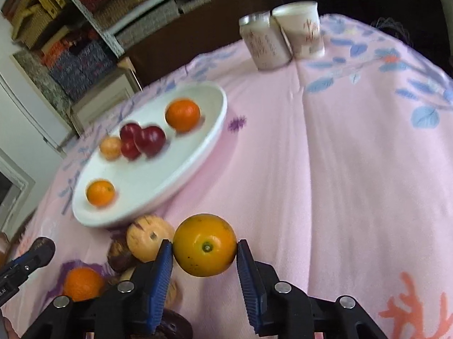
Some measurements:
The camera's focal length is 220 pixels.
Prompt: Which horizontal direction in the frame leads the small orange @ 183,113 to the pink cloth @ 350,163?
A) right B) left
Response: A) right

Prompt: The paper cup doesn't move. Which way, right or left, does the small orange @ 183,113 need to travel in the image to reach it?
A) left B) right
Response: B) right

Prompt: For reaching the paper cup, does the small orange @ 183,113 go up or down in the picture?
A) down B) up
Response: B) up

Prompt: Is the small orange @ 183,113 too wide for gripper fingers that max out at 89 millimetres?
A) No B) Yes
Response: A) No

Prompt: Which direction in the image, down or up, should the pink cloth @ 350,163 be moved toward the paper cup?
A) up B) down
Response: A) up

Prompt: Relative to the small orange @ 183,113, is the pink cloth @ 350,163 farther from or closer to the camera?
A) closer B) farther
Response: A) closer

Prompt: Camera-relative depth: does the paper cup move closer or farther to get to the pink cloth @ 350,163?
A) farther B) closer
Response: B) closer

